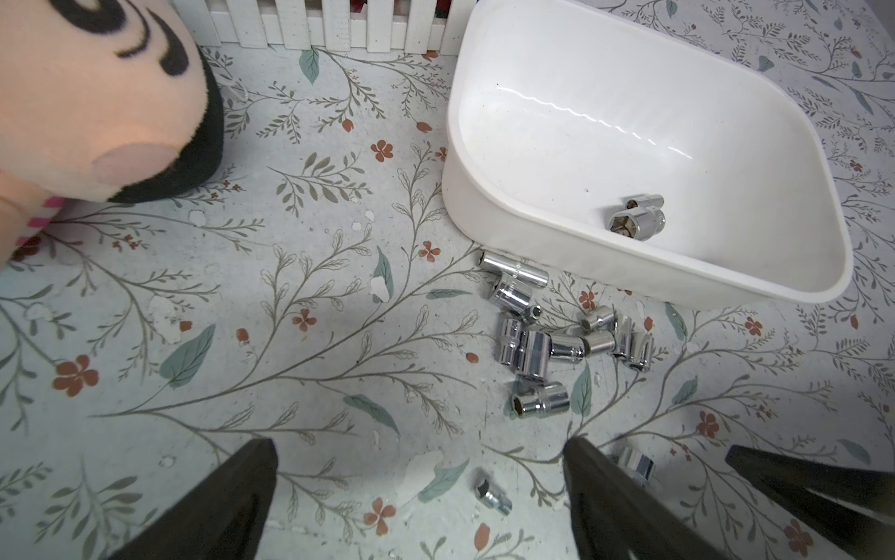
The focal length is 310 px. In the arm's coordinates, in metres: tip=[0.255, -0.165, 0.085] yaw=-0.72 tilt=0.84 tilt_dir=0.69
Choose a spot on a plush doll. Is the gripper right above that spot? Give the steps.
Plush doll: at (113, 109)
Where the gripper would land: (401, 430)
Offset right in the image: about -0.116 m
Offset up in the image: about 0.110 m
Image right, in the arm's axes = (cos(yaw), sin(yaw)) = (cos(-0.72), sin(-0.72)) = (0.752, -0.659)
Image up, in the arm's axes = (-sin(yaw), cos(yaw)) = (0.659, 0.752)
Move = offset right * image right + offset up * image up = -0.116 * (0.752, -0.659) + 0.110 * (0.659, 0.752) = (-0.015, 0.159) m
Target = tip + move = (0.255, -0.165) + (-0.015, 0.159) = (0.240, -0.006) m
Distance to move = sqrt((-0.015)^2 + 0.159^2) = 0.160 m
Lined up (within 0.02 m)? 0.160 >= 0.02, so no
